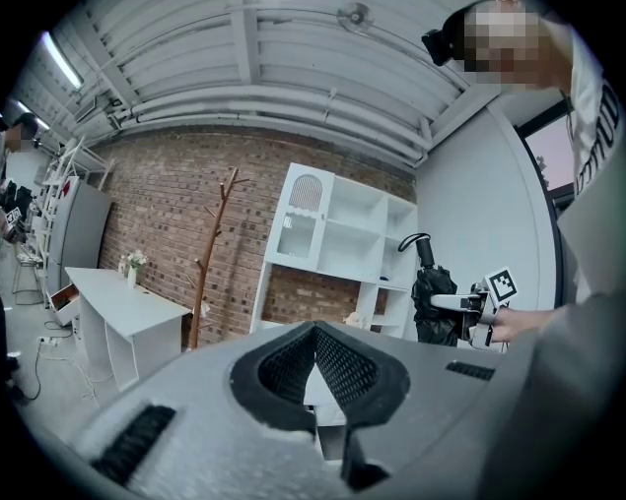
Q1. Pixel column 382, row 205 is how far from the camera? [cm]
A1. 99.4 centimeters.

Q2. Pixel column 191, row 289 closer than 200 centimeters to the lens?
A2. Yes.

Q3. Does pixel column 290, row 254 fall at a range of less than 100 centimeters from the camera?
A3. Yes.

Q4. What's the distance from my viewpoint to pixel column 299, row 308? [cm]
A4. 109.0 centimeters.

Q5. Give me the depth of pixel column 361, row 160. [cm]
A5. 133.3 centimeters.

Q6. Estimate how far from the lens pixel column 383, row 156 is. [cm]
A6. 135.1 centimeters.

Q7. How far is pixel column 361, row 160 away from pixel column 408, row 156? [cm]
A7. 50.2 centimeters.

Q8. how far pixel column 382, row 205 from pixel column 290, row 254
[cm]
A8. 74.0 centimeters.

